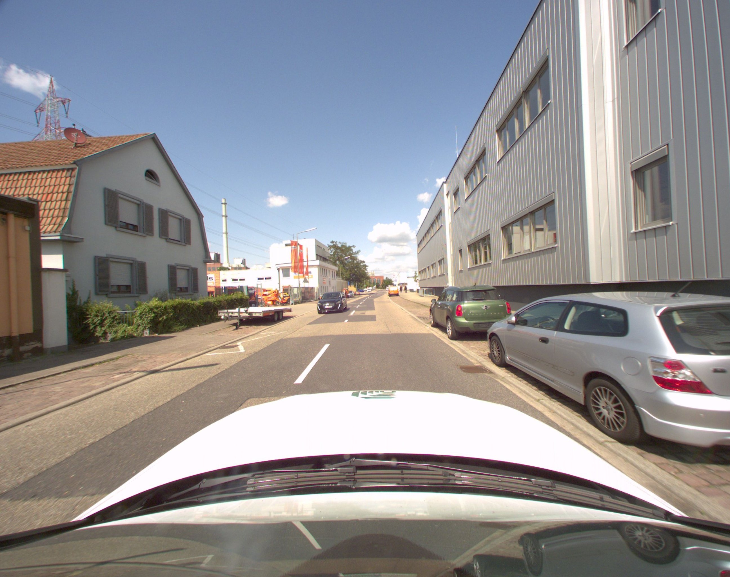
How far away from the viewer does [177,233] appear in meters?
17.0

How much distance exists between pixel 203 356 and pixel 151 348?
2.49 m

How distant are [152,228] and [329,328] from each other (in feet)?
38.6

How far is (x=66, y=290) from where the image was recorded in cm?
792

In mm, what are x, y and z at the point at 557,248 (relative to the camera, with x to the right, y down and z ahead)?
(6352, -1302, 9271)

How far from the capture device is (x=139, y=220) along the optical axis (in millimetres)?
14130

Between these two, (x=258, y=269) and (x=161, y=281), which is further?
(x=258, y=269)

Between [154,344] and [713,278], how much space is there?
47.0ft

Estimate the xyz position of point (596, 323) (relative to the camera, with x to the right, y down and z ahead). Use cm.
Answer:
(294, 46, 355)

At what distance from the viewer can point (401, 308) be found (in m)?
20.8

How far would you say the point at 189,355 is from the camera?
7252 mm

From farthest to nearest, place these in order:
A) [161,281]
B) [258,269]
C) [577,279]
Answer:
[258,269] > [161,281] > [577,279]

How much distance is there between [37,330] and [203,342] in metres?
3.88

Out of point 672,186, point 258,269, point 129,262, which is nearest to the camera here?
point 672,186

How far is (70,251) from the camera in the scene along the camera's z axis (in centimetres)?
1081

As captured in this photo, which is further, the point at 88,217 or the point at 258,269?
the point at 258,269

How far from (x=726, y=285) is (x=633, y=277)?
6.14 feet

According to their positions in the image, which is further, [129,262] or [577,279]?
[129,262]

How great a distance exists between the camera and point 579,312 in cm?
364

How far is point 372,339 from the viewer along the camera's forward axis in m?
8.17

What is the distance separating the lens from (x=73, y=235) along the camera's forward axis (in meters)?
10.6

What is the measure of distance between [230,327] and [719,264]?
50.8 feet

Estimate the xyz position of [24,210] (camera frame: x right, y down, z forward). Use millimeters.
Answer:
(-8898, -1931, 7021)
